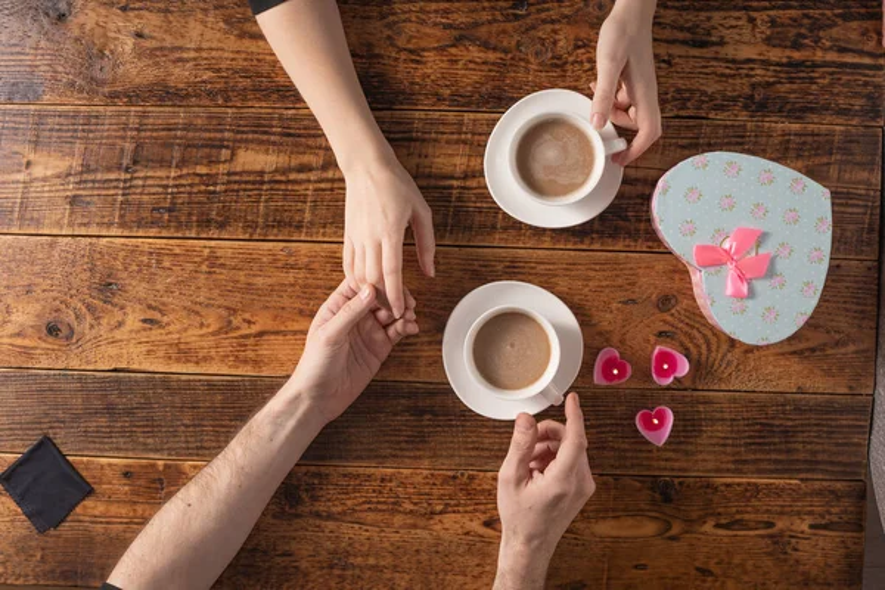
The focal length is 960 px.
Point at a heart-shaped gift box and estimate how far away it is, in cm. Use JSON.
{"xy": [747, 241], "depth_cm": 98.0}
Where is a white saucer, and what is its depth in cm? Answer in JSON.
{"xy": [509, 298], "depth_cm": 102.4}
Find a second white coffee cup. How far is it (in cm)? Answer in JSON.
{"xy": [598, 160], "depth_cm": 99.7}
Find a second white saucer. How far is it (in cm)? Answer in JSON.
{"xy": [512, 186], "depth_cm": 102.7}
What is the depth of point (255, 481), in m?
1.025
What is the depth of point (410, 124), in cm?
105.8
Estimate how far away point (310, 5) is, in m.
0.994
